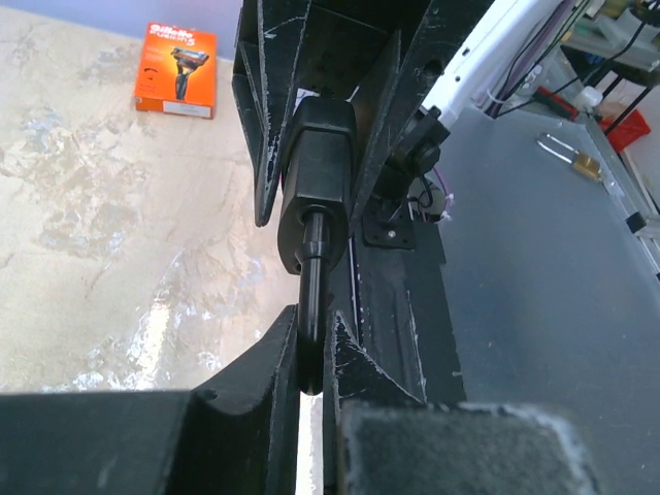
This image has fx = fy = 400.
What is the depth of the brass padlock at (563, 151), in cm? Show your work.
Actual size ≈ 13.1 cm
Edges: (538, 137), (602, 174)
Size in the image = √((602 - 538)² + (174 - 137)²) = 74 px
Distance from the camera = focal length · actual size / size in the image = 400 · 13.1 / 74 = 70.8 cm
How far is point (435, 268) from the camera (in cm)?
51.2
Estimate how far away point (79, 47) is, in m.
0.563
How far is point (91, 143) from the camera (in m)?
0.477
